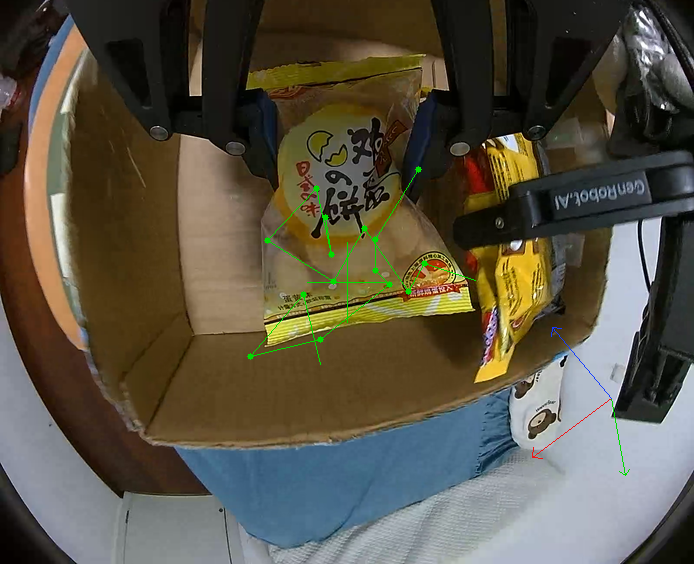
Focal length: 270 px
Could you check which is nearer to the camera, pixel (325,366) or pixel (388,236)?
pixel (388,236)

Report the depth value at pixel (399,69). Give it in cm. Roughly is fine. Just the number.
9

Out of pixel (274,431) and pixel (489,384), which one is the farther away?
pixel (489,384)

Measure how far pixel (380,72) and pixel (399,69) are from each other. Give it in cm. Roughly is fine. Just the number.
1

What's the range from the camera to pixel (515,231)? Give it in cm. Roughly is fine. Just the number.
8

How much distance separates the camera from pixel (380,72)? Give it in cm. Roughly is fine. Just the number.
9

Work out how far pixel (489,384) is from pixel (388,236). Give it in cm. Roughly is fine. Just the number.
10

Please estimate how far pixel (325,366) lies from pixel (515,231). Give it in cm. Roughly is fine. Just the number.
12

